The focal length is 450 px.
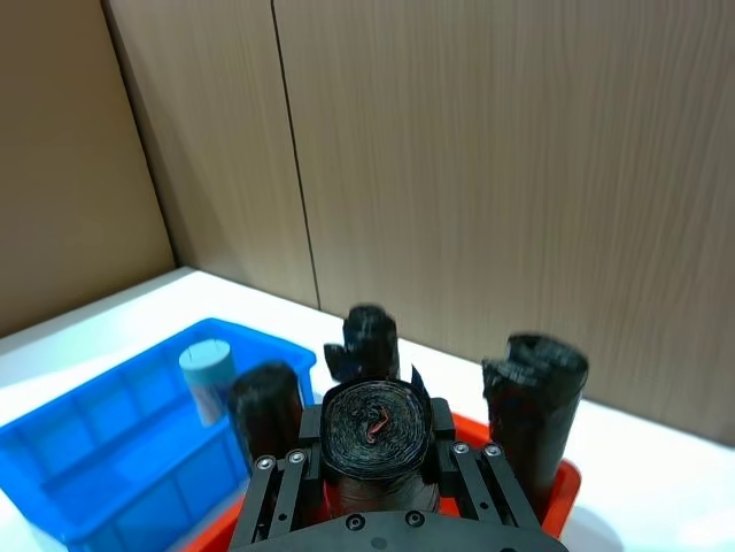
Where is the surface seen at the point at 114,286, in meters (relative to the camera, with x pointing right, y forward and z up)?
(-0.475, 0.850, -0.020)

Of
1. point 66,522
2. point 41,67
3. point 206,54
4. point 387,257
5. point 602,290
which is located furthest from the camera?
point 41,67

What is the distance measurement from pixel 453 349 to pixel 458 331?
0.095 ft

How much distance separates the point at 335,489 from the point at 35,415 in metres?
0.39

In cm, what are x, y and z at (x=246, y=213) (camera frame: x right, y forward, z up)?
(-19.0, 72.4, 10.1)

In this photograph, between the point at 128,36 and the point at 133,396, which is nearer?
the point at 133,396

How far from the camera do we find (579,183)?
0.39 meters

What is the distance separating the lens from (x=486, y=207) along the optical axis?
0.45 meters

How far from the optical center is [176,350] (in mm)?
511

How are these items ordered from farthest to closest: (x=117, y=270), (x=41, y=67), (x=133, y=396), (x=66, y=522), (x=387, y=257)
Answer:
1. (x=117, y=270)
2. (x=41, y=67)
3. (x=387, y=257)
4. (x=133, y=396)
5. (x=66, y=522)

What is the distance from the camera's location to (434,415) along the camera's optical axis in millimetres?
147

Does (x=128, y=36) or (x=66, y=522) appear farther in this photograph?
(x=128, y=36)

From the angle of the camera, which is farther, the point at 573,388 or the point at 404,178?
the point at 404,178

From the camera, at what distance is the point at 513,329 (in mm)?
484

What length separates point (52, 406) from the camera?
0.41 metres

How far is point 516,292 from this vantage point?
0.47m

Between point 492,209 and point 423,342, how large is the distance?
0.20 meters

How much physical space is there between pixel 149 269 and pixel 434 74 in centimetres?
70.2

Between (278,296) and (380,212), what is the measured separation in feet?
0.94

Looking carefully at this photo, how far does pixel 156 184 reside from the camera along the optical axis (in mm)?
875

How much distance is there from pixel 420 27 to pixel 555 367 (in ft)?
1.12

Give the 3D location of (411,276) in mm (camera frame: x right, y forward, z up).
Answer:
(56, 551, 0)

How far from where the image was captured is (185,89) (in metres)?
0.70
